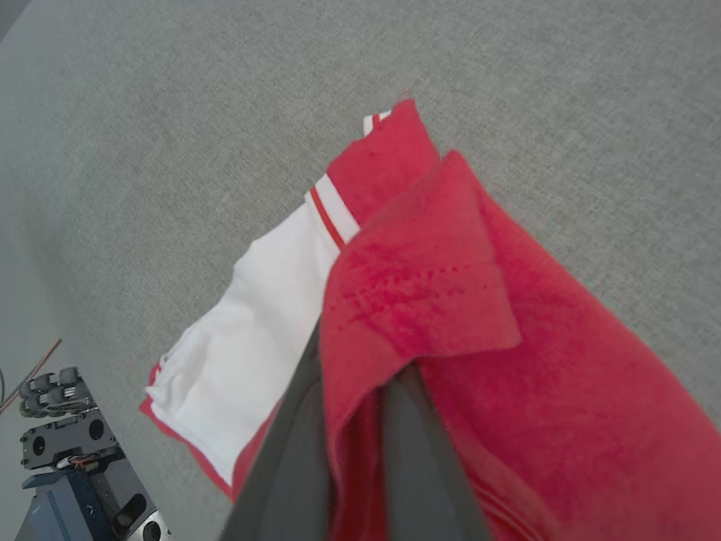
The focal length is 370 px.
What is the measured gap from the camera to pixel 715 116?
146 millimetres

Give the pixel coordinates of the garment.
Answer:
[465,315]

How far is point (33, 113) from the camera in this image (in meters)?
0.295

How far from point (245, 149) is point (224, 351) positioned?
0.373 ft

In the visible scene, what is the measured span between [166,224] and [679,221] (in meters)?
0.251

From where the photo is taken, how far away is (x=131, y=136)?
243 millimetres

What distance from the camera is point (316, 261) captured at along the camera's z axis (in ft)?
0.521

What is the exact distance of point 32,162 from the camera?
0.937ft

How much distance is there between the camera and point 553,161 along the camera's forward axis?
0.517 ft

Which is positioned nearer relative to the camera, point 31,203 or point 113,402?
point 113,402

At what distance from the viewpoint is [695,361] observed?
131 mm

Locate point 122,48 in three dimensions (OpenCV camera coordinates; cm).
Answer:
(-18.1, -16.9, 26.5)

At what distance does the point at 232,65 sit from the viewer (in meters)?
0.223

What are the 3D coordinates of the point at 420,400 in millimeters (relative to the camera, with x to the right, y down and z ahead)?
(11, 25, 71)

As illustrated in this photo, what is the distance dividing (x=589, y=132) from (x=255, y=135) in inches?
6.46

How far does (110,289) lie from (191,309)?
2.95 inches

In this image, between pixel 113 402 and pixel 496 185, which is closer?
pixel 496 185

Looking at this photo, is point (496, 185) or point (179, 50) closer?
point (496, 185)
